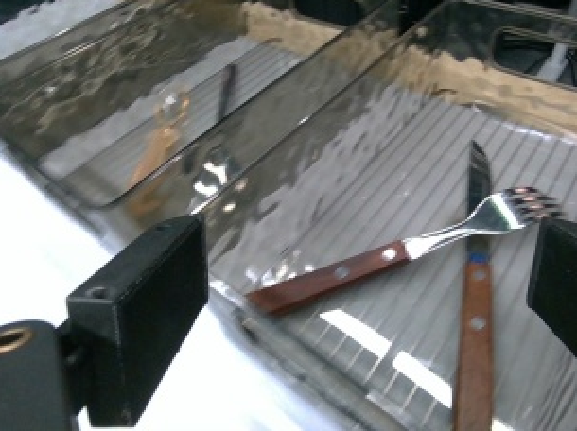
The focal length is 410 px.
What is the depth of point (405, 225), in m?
0.252
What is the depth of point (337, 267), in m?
0.217
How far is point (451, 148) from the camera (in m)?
0.293
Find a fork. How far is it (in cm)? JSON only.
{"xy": [515, 208], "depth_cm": 23.8}
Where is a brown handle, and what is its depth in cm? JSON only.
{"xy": [473, 399], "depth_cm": 17.4}
